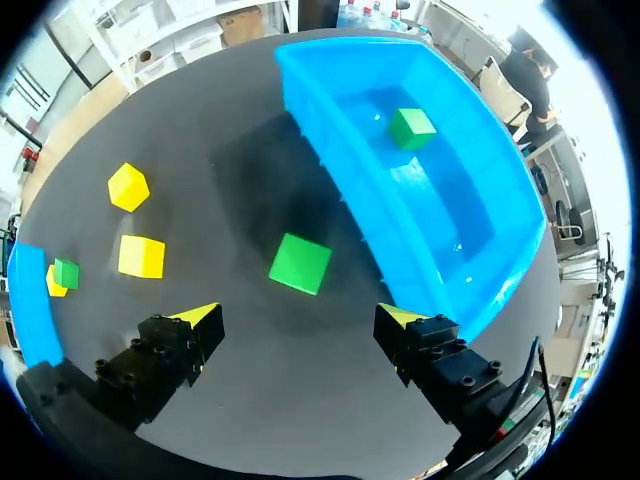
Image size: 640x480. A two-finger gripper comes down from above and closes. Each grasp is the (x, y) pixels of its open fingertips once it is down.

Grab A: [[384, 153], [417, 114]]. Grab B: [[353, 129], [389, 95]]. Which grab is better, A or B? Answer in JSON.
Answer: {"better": "A", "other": "misses"}

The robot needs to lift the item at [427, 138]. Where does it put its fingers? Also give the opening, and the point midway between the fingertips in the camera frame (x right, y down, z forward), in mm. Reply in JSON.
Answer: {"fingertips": [[397, 107], [420, 170]], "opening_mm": 77, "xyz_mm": [96, -93, 169]}

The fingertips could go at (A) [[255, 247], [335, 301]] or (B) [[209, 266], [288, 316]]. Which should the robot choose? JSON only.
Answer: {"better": "A", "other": "misses"}

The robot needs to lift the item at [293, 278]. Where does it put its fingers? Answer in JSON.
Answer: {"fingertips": [[276, 211], [325, 319]]}

